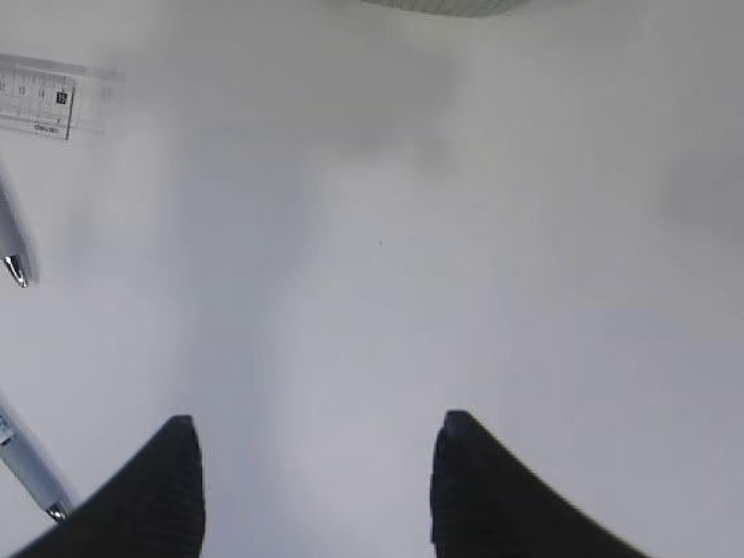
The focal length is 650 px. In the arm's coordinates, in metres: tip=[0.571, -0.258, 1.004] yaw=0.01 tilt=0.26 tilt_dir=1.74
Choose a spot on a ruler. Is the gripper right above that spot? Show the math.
Ruler: at (12, 92)
Where the gripper would land: (323, 273)
Gap right in the picture ~ -0.153 m
Gap up in the picture ~ 0.089 m
Picture right, in the arm's axes = (cos(yaw), sin(yaw)) = (cos(0.01), sin(0.01)) = (1.000, 0.010)
Picture up, in the arm's axes = (-sin(yaw), cos(yaw)) = (-0.010, 1.000)
Move = gap right * picture right + gap up * picture up = -0.153 * (1.000, 0.010) + 0.089 * (-0.010, 1.000) = (-0.154, 0.087) m
New position = tip + move = (0.571, -0.258) + (-0.154, 0.087) = (0.417, -0.171) m
Distance to move = sqrt((-0.154)**2 + 0.087**2) = 0.177 m
Lined up (within 0.02 m)? 0.177 >= 0.02, so no
